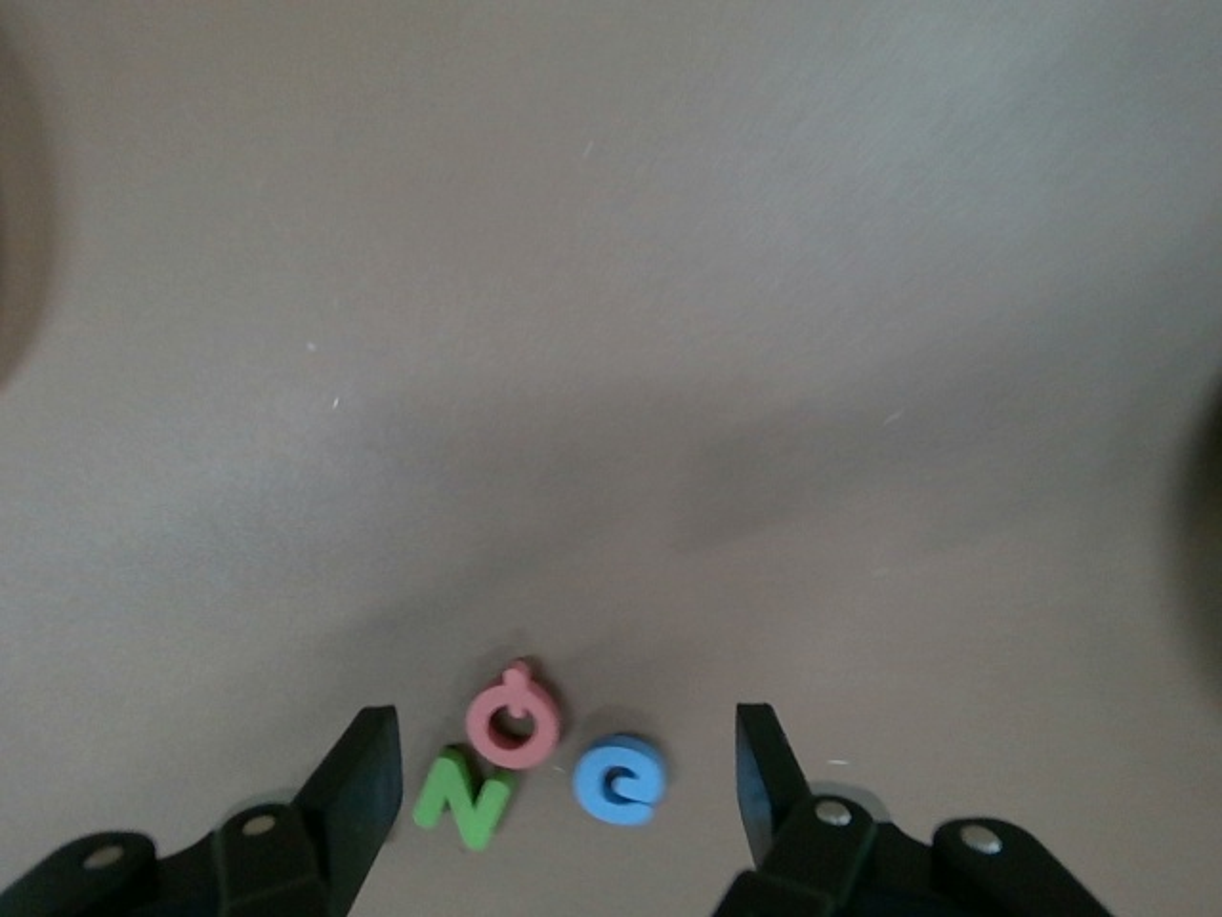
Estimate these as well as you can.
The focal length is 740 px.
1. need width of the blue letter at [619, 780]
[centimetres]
roughly 3.3 centimetres
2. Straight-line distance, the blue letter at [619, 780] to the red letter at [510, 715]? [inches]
roughly 1.8 inches
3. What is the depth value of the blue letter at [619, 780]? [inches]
roughly 10.4 inches
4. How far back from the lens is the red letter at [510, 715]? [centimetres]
roughly 27.0 centimetres
